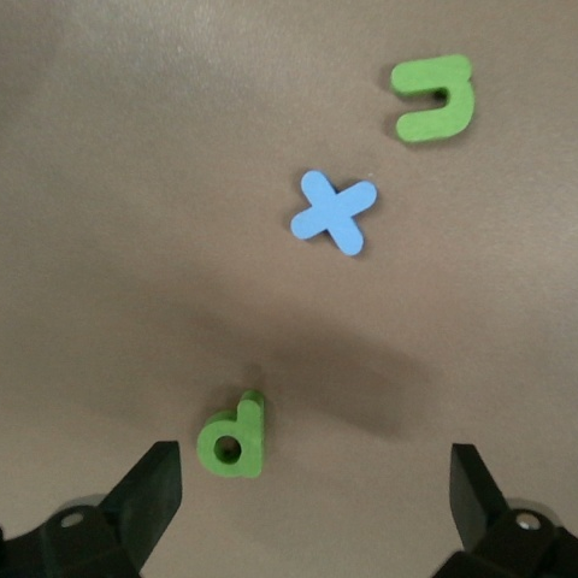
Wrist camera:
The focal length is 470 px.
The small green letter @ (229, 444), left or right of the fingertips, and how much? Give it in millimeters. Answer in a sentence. To line the gripper up with the small green letter @ (229, 444), it needs to move 34 millimeters to the left.
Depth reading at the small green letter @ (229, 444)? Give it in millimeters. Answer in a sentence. In this image, the depth of the small green letter @ (229, 444) is roughly 179 millimeters.
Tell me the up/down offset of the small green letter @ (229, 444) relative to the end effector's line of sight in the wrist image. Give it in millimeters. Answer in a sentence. In the wrist view, the vertical jog that puts the tool tip in line with the small green letter @ (229, 444) is 3 millimeters up.
